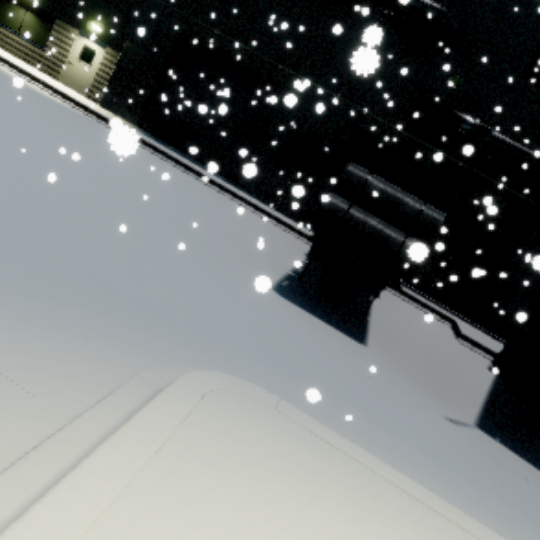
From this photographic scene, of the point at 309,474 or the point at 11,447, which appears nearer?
the point at 11,447

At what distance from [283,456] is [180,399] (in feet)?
3.84

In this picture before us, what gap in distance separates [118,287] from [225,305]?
7.54ft

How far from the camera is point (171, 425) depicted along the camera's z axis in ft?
16.8

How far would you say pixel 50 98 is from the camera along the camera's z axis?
71.9ft

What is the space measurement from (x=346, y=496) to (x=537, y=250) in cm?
2026

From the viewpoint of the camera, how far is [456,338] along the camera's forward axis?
19700 mm

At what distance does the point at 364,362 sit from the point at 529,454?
12.0 ft

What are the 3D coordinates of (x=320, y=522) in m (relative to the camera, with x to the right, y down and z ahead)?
(0.42, 2.20, 5.03)

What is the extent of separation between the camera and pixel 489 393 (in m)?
14.7

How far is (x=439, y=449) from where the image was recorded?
9215 mm

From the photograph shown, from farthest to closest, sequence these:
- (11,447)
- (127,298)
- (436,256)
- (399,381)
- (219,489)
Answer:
(436,256) → (399,381) → (127,298) → (219,489) → (11,447)

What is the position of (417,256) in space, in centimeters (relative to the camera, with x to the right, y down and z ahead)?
(132, -10, 549)

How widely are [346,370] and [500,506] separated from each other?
3168mm

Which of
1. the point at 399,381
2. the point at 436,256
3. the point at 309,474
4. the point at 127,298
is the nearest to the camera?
the point at 309,474

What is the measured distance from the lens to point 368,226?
40.6 ft

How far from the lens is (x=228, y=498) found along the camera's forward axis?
4.63 metres

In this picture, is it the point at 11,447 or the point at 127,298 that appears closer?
the point at 11,447

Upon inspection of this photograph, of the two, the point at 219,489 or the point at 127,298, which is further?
the point at 127,298

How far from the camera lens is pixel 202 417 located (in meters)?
5.61

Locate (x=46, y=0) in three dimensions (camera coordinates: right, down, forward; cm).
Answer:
(-978, -1159, 2540)

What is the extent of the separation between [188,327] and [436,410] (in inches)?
210

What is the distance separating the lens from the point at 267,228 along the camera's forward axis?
2026 centimetres
